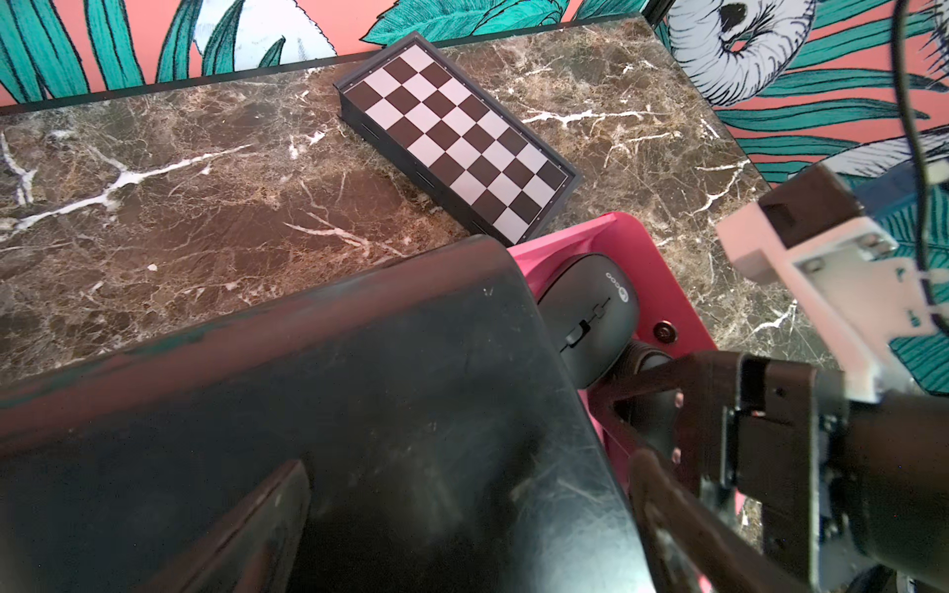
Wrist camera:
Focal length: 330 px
lateral correction for the black mouse: right
depth reading for the black mouse: 19cm
